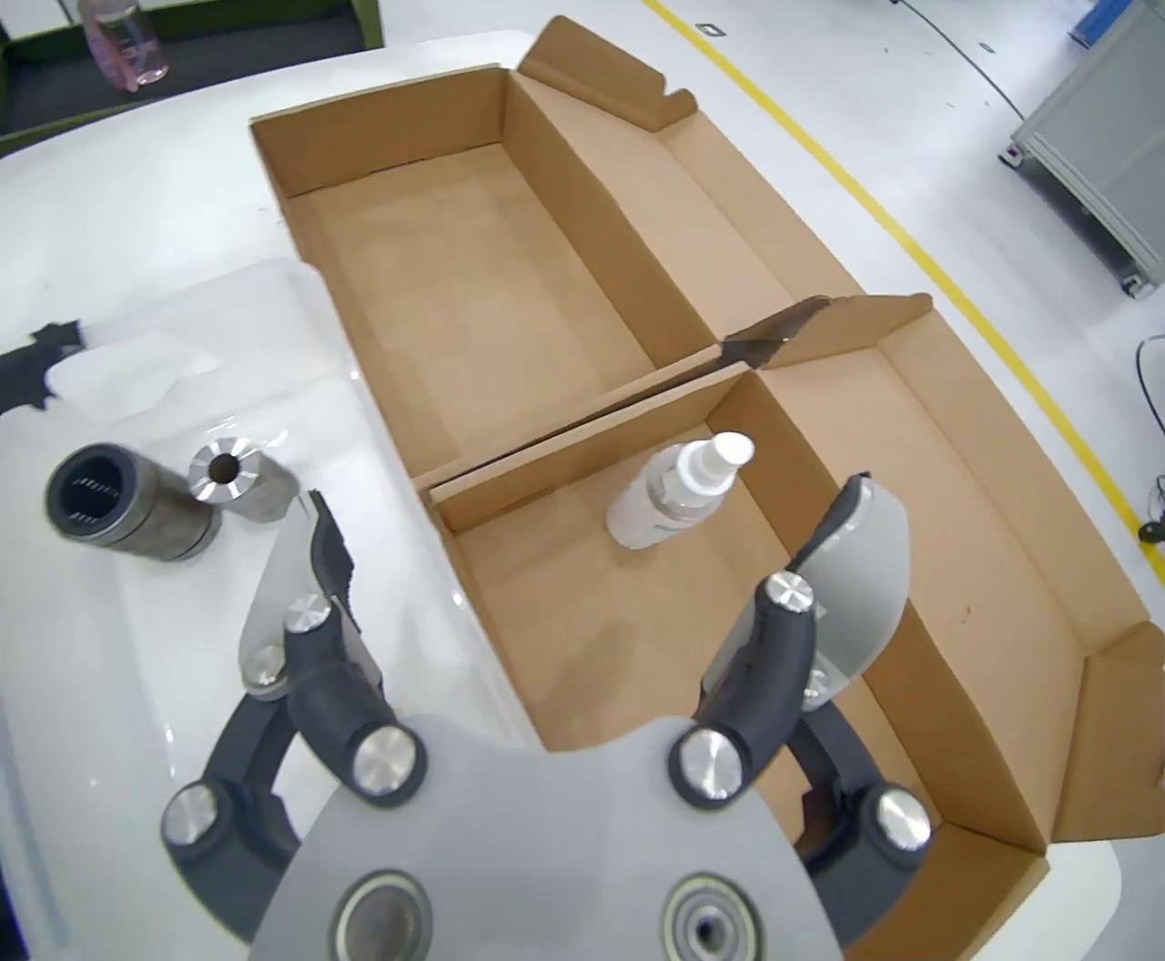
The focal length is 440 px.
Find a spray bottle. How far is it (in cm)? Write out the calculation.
Pixel: (676, 492)
Edge pixels: (662, 450), (699, 523)
Size in pixels = sqrt((699 - 662)^2 + (523 - 450)^2) = 82 px
True size ≈ 3.9 cm
Depth = focal length * true size / size in pixels = 440 * 3.9 / 82 = 20.9 cm
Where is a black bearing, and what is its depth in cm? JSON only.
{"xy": [128, 504], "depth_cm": 20.1}
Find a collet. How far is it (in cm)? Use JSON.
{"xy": [238, 472], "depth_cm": 23.0}
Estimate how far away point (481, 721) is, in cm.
24.6
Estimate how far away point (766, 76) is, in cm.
162.1
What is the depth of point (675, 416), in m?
0.282
